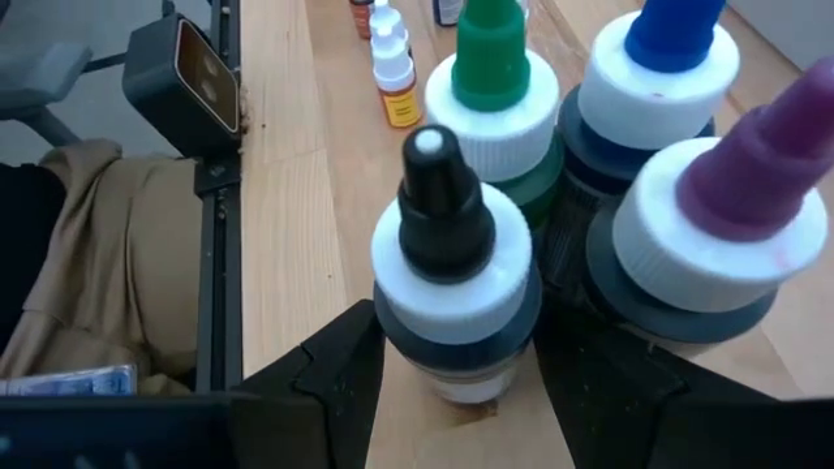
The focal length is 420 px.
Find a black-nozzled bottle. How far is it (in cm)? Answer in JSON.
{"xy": [452, 266], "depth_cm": 6.6}
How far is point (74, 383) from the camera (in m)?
0.374
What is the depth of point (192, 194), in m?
0.481
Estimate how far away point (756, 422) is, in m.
0.044
